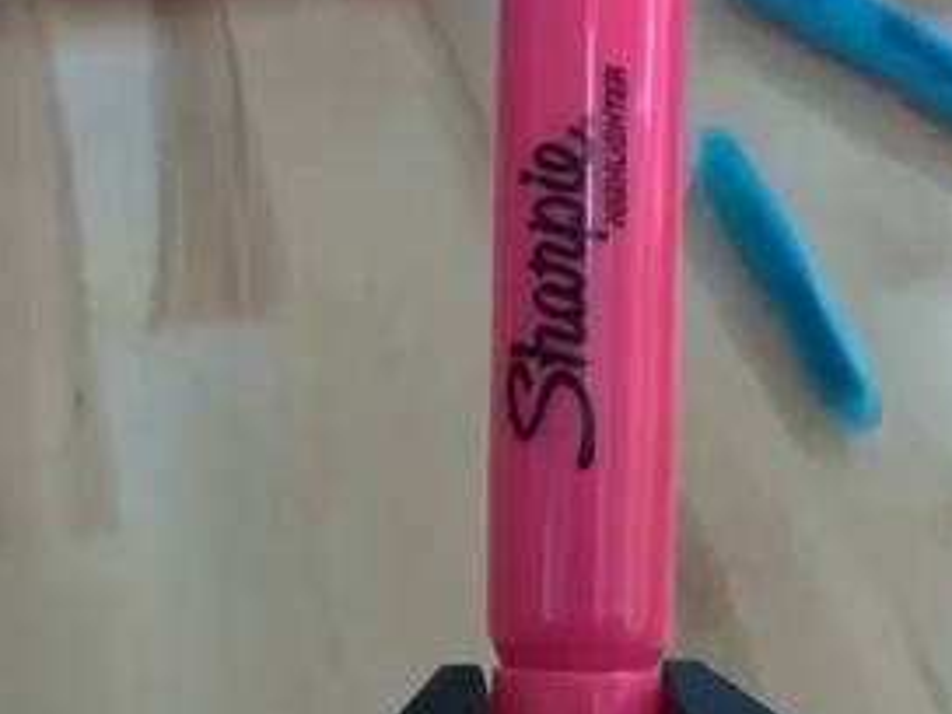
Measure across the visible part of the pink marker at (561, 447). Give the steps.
True size ≈ 1.7 cm
Endpoints: (490, 446), (672, 451)
Apparent size = √((672 − 490)² + (451 − 446)²) = 182 px
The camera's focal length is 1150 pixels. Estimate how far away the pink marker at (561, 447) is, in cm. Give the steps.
Distance = focal length × true size ÷ apparent size = 1150 × 1.7 ÷ 182 = 10.7 cm
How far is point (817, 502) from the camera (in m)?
0.24
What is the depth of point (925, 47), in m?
0.30
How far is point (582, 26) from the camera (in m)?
0.10
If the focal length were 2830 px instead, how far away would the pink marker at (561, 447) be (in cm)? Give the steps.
Distance = focal length × true size ÷ apparent size = 2830 × 1.7 ÷ 182 = 26.4 cm
